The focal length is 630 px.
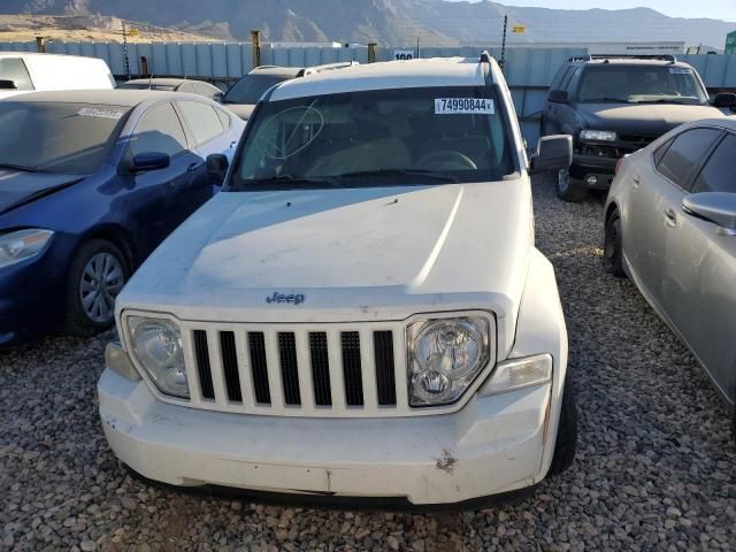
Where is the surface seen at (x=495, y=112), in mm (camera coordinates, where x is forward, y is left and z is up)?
(3746, -760, 980)

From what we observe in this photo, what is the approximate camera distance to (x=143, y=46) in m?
16.6

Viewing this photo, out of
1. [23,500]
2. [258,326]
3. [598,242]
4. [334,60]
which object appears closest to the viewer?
[258,326]

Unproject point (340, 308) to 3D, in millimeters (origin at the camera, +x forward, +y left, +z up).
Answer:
(2201, 95, -115)

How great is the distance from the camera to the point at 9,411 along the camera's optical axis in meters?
3.67

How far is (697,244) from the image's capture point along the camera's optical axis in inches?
138

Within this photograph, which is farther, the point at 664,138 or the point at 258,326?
the point at 664,138

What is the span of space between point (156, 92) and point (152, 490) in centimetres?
419

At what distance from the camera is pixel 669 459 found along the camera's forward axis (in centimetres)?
308

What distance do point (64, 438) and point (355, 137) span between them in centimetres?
234

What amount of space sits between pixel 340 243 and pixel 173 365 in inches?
33.2

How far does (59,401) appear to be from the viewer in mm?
3738

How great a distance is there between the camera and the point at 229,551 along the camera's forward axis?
2580mm

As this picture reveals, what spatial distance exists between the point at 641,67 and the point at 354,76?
20.6 feet

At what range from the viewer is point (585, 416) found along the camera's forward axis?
3.44 m

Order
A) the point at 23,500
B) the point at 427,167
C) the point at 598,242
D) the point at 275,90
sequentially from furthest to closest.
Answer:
the point at 598,242
the point at 275,90
the point at 427,167
the point at 23,500

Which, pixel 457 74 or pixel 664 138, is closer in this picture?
pixel 457 74

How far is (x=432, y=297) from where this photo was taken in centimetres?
222

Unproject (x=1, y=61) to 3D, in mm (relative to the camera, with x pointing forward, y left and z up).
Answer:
(9414, 5505, 3223)

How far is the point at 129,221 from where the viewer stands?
4.76m

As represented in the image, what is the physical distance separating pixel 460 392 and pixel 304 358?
0.58 meters

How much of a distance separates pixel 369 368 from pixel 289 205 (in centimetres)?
128

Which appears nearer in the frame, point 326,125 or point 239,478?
point 239,478
